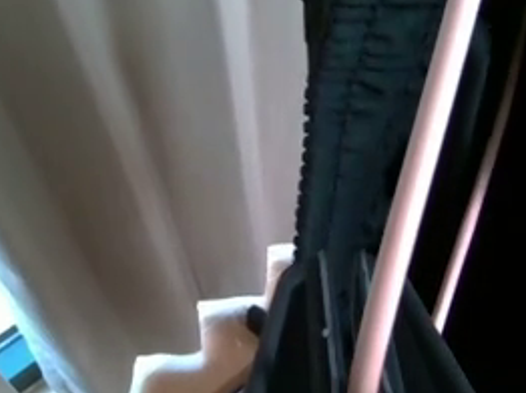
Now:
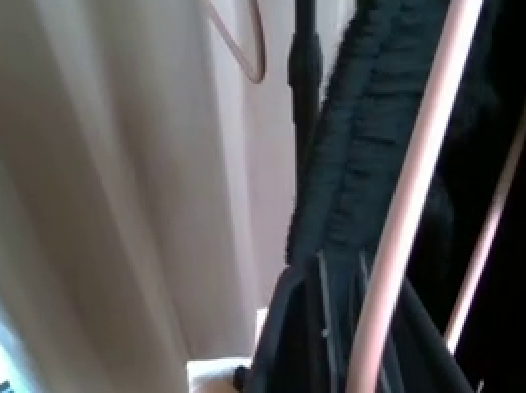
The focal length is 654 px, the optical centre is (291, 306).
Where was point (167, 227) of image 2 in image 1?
[173, 161]
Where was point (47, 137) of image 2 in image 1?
[40, 63]
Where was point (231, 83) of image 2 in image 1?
[237, 1]
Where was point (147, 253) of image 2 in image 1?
[153, 189]
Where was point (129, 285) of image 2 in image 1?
[135, 223]
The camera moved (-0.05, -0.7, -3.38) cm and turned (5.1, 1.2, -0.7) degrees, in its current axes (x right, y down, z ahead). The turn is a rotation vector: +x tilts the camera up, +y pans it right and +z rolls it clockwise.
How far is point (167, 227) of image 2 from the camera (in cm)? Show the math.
Match in image 1: (173, 161)
Lens distortion: small
Corrected for the turn = (173, 161) rotated by (-5.1, -1.2, 0.7) degrees = (162, 219)
Parallax in y = 219 - 227 = -8 px, too small to triangulate
Depth ~ 91.3 cm
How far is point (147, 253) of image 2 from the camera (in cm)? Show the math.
Match in image 1: (153, 189)
Lens distortion: small
Corrected for the turn = (153, 189) rotated by (-5.1, -1.2, 0.7) degrees = (141, 246)
Parallax in y = 246 - 253 = -7 px, too small to triangulate
Depth ~ 92.4 cm
